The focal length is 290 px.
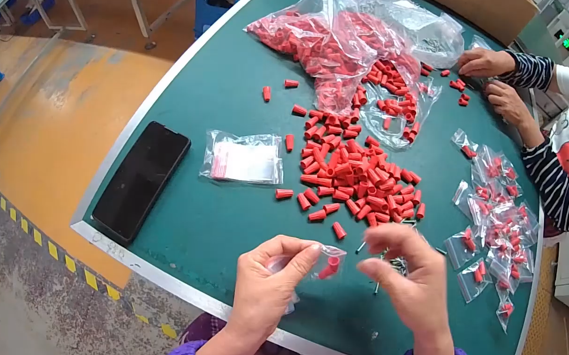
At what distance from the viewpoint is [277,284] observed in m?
0.250

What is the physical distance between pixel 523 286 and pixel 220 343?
533 millimetres

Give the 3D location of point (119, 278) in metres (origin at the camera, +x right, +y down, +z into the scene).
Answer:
(-0.743, 0.429, 1.069)

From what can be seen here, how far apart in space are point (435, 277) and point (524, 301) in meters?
0.367

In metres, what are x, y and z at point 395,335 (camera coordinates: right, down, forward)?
(0.151, 0.207, 0.319)

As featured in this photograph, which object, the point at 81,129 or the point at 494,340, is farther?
the point at 81,129

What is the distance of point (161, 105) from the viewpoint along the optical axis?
16.52 inches

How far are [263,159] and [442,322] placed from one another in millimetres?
298

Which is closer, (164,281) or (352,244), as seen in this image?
(164,281)

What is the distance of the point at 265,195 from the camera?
1.252 ft

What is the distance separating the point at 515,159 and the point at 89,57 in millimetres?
2258

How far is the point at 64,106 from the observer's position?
1.391m

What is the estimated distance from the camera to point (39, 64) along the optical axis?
1.587m

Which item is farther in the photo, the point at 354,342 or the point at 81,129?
the point at 81,129

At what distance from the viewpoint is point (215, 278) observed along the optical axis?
0.333 m

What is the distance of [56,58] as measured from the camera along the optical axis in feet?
5.105

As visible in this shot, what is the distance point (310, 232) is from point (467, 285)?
0.267 m

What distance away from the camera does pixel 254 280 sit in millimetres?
254

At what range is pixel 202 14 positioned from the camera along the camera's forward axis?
53.24 inches

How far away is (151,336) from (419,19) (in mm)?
1387

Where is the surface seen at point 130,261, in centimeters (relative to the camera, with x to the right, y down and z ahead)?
(-20.4, 10.5, 32.7)
